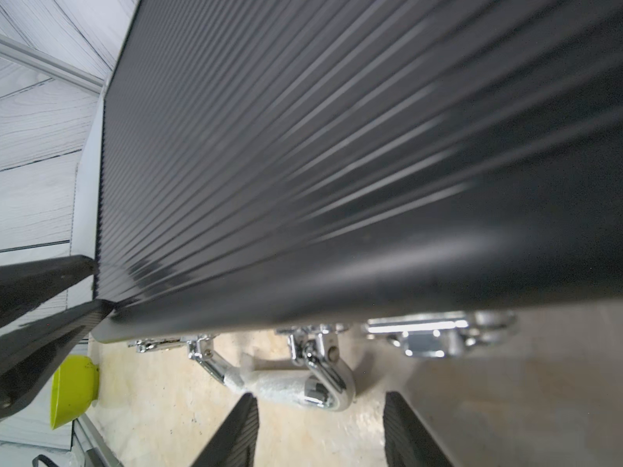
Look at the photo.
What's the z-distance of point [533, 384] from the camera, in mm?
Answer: ~70 millimeters
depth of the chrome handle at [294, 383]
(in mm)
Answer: ~121 millimeters
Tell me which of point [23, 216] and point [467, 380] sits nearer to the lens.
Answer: Point [467, 380]
